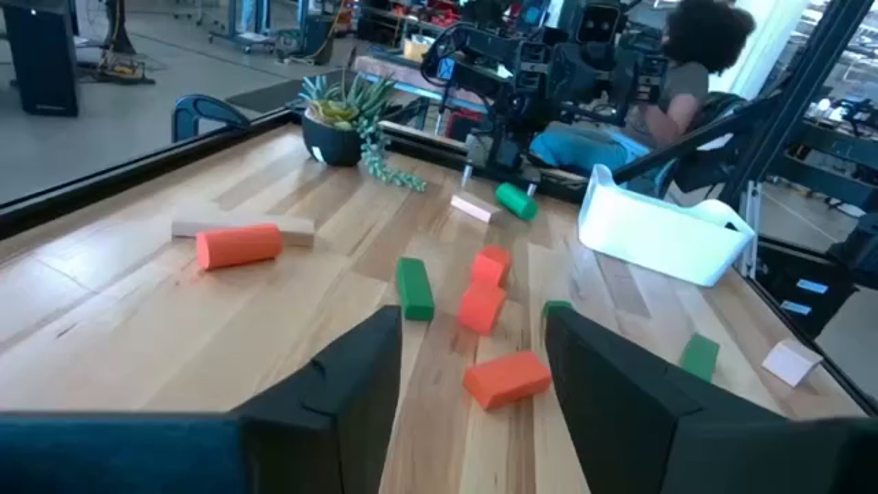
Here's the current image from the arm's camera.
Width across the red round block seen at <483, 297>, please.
3.2 cm

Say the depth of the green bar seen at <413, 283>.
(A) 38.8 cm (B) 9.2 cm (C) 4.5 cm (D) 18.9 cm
A

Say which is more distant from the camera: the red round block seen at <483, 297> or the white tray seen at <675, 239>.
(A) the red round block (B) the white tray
B

